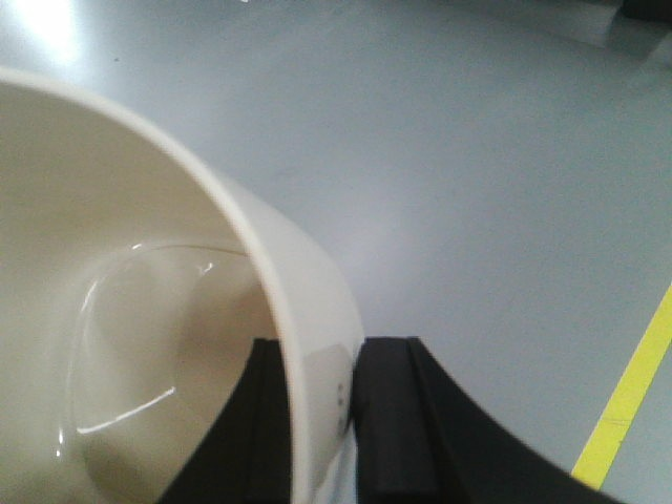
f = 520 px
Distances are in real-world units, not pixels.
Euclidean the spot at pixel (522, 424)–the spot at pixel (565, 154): 0.84m
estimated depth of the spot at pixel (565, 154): 1.53m
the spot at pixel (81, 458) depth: 0.18m
